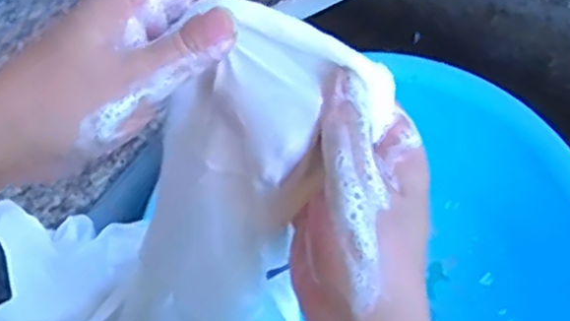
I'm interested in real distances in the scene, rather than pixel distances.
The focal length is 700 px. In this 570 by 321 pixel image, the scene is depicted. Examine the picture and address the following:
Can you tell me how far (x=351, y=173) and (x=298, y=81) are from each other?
0.046m

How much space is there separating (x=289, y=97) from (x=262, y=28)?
0.032 meters

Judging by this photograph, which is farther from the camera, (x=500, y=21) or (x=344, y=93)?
(x=500, y=21)

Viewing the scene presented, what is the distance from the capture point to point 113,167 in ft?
1.877

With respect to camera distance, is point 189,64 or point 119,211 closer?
point 189,64

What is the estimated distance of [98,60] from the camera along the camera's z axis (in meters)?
0.271

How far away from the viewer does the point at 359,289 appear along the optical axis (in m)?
0.280

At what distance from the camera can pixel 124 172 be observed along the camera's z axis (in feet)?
1.923

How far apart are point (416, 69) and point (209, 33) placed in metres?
0.374

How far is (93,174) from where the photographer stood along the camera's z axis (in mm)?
562

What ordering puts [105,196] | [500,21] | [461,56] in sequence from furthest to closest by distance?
[461,56] > [500,21] > [105,196]

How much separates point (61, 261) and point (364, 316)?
0.286 meters

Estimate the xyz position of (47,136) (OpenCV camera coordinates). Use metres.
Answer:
(-0.092, -0.009, 0.272)

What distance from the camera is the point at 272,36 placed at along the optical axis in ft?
0.957

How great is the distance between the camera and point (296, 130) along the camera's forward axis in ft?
0.977

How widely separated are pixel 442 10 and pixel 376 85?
41.6cm

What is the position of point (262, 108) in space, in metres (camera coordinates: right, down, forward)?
(-0.010, -0.022, 0.298)

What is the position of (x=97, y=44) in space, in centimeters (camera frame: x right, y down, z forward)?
(-7.4, -4.6, 27.5)

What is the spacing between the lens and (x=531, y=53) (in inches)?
26.61

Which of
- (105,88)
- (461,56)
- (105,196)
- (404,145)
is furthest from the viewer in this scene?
(461,56)

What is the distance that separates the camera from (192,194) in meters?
0.387

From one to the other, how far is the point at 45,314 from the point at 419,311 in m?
0.307

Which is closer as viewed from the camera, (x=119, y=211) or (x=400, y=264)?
(x=400, y=264)
